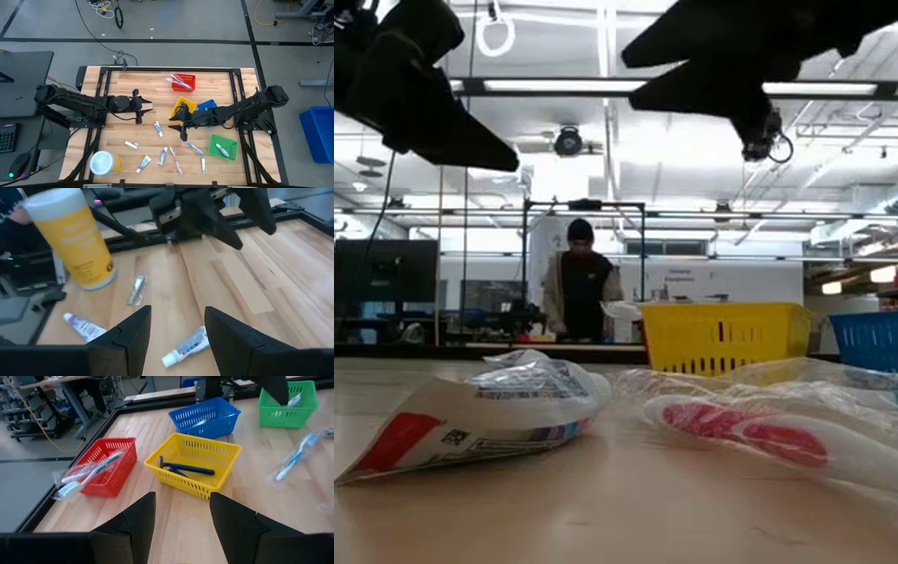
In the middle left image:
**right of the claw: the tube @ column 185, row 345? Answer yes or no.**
Yes

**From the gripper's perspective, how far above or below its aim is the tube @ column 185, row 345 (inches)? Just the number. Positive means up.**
-5.1

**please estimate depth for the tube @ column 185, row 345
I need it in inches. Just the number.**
10.4

